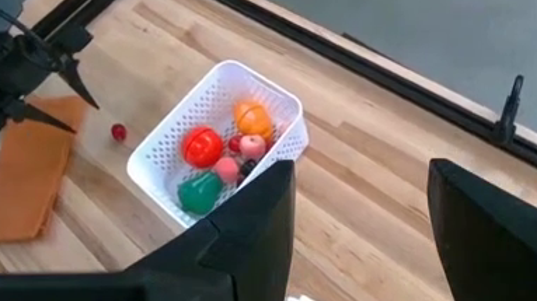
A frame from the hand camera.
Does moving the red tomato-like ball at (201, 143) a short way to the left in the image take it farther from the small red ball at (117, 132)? no
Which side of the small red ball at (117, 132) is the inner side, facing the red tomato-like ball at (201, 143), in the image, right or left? right
